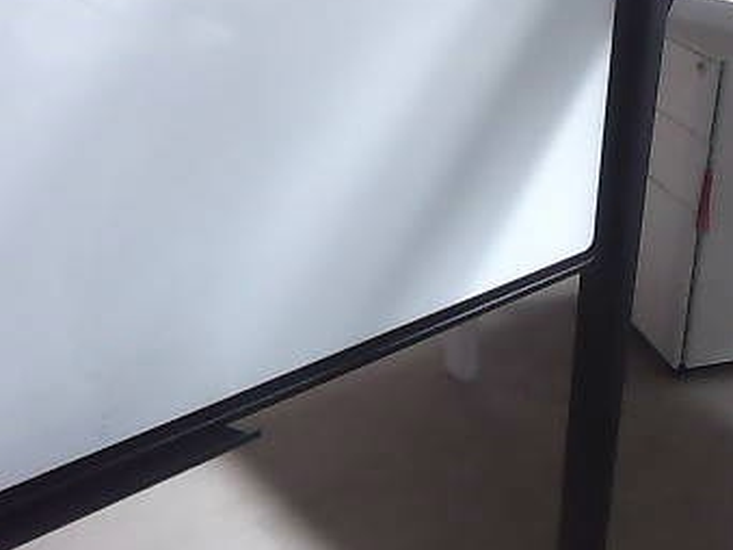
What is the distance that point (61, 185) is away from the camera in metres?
0.45

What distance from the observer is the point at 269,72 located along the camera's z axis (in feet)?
1.62

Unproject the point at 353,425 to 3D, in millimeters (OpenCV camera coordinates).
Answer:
(-23, 263, 1716)

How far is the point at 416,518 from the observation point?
148.9cm

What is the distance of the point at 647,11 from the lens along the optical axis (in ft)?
2.07

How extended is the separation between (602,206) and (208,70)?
0.34 m

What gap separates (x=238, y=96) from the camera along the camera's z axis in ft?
1.60

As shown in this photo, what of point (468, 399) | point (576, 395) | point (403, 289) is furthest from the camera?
point (468, 399)

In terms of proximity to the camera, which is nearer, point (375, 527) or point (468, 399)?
point (375, 527)

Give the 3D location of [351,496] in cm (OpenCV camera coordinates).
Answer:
(-2.4, 35.0, 154.6)

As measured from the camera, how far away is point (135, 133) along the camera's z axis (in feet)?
1.51

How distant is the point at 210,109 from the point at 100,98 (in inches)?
2.14

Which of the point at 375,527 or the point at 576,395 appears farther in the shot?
the point at 375,527

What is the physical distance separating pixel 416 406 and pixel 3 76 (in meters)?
1.40

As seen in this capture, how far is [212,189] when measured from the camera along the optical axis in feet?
1.63

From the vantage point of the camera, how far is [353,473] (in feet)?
5.24

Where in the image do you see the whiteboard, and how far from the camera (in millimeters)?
[148,120], 463 millimeters

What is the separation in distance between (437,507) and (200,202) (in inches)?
43.70
